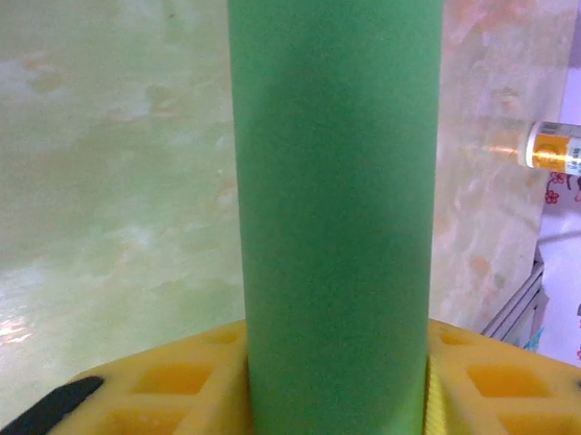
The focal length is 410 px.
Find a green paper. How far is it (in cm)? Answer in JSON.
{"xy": [335, 15], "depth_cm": 4.6}
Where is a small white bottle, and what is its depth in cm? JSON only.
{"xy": [578, 150], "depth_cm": 39.1}
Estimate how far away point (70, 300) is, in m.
0.11
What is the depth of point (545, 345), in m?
0.65
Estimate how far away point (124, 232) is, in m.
0.12
